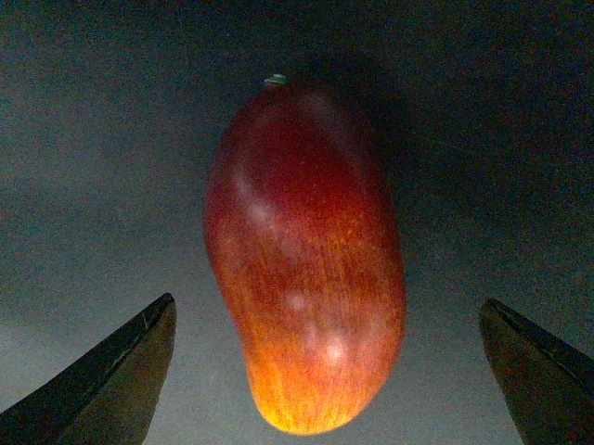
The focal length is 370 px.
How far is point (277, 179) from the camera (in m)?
0.098
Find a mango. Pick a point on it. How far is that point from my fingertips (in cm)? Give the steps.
Where the fingertips would meet: at (326, 309), depth ≈ 10.0 cm
Mango: at (302, 260), depth ≈ 9.7 cm
Ahead = object depth - fingertip depth = 9.7 - 10.0 = -0.3 cm
Right of the fingertips ≈ -0.7 cm
Down from the fingertips ≈ -1.4 cm
Total distance = √(ahead² + right² + down²) = √((-0.3)² + (-0.7)² + (-1.4)²) = 1.6 cm
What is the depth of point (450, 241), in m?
0.151
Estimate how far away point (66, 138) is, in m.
0.158
